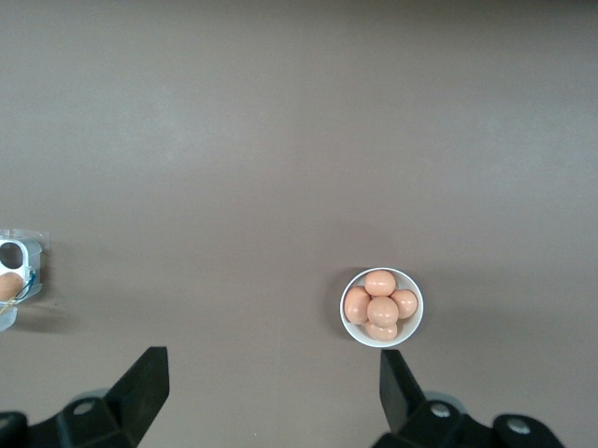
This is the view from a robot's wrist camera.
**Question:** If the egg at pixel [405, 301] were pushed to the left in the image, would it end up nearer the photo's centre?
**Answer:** yes

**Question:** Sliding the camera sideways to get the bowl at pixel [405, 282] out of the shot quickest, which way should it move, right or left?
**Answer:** left

